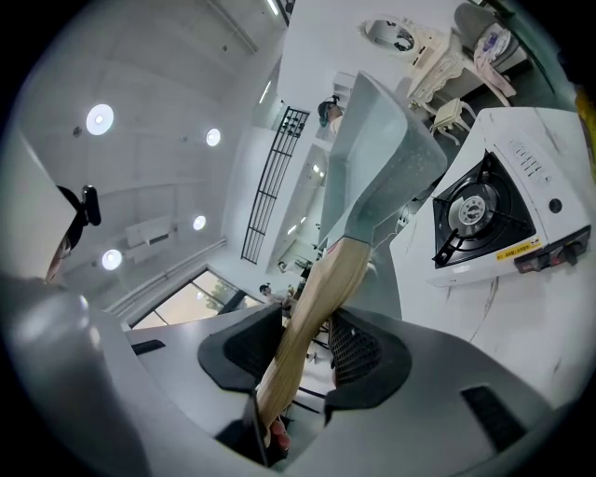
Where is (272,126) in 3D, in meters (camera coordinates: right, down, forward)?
(-1.334, -4.839, 5.113)

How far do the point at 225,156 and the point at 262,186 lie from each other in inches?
66.61

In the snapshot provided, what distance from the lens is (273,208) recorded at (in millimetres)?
4632

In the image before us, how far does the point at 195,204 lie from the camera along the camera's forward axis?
3.96 metres

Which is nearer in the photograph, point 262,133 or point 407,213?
point 407,213

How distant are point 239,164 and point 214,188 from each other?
1242mm

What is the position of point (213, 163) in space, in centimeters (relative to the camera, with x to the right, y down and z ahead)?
(-292.5, -242.6, 384.6)

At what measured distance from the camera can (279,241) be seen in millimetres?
5414

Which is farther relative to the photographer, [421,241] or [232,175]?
[232,175]

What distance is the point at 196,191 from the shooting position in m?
3.81

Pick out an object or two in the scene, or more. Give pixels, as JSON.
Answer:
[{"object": "stove", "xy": [484, 210]}, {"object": "wooden handle", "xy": [327, 280]}]

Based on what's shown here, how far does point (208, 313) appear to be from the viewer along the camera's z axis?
3520 mm

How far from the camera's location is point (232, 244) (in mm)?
5520

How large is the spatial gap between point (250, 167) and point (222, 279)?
4.13m

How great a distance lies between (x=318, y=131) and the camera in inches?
140.50

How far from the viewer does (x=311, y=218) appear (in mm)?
6941

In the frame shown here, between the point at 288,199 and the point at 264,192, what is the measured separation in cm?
88.1

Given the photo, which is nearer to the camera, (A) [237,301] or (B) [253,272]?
(A) [237,301]
